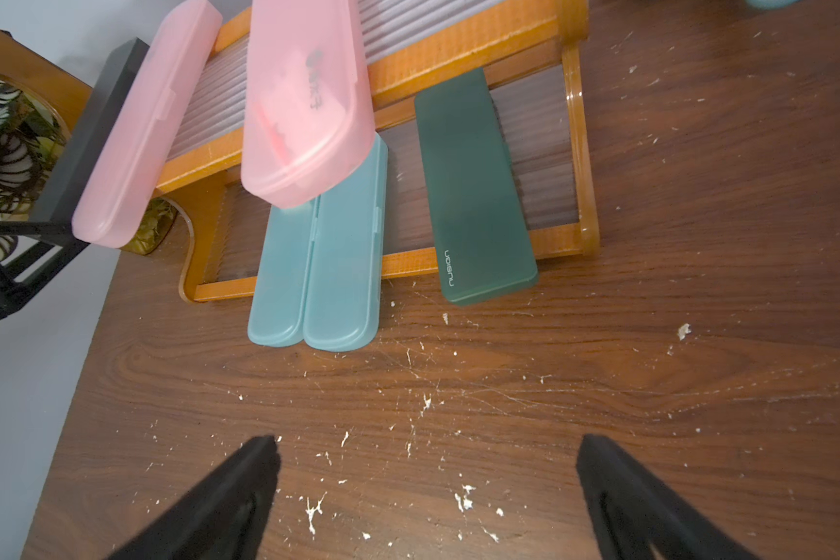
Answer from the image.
Q: Tell me the distance from the viewpoint to the outer teal case at <343, 296>. Round it.
A: 12 inches
Q: Measured only along the gripper's pointing direction, how far away from the fingertips is the dark green case at <479, 225>? Round it.
A: 7 inches
Q: Relative to my gripper, is the outer teal case at <343, 296> on the left or the right?
A: left
Q: In end-effector terms, how much left/right and up/down until the tool tip points at the dark green case at <479, 225>? Round it.
A: 2 inches to the right, 0 inches up
